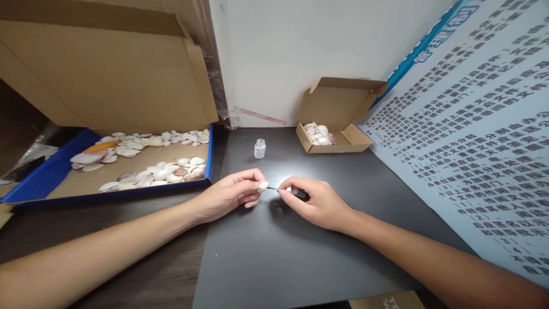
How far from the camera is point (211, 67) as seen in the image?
258 mm

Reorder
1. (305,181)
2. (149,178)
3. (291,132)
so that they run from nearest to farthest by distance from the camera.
(305,181) → (149,178) → (291,132)

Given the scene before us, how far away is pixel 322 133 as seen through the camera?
12.50 inches

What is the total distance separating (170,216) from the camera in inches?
6.67

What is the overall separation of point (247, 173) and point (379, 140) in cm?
38.1

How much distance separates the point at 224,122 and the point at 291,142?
0.211 m

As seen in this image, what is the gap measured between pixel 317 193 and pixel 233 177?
12.8 centimetres

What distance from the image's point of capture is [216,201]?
0.173 meters

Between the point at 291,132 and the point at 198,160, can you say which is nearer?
the point at 198,160

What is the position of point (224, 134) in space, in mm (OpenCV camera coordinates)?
(-129, -69, 379)

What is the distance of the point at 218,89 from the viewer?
29.3cm

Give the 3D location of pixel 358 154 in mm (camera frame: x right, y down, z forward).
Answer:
(250, 5, 382)

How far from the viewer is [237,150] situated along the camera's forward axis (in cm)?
34.1

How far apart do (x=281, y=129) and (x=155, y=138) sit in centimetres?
33.7

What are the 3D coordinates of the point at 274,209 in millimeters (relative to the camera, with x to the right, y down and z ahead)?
(6, 132, 237)

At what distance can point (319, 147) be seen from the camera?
361 mm

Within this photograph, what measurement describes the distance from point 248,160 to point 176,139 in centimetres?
19.7

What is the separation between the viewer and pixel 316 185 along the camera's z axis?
0.197 metres

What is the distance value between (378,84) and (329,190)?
33.7cm

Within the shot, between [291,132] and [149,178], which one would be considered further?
[291,132]

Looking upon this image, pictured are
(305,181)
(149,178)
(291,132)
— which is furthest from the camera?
(291,132)

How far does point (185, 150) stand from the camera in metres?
0.323
